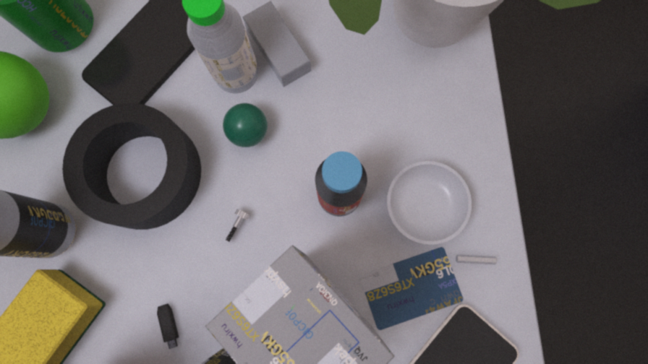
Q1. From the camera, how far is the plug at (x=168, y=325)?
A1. ~44.8cm

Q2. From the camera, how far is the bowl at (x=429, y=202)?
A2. ~47.0cm

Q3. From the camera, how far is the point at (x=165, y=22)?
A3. ~50.4cm

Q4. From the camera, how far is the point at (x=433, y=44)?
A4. ~49.3cm

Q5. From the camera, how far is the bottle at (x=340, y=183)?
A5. ~36.1cm

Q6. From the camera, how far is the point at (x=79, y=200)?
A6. ~43.0cm

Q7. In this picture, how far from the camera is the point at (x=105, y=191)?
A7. ~46.6cm

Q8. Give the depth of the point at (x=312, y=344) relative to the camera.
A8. ~28.9cm

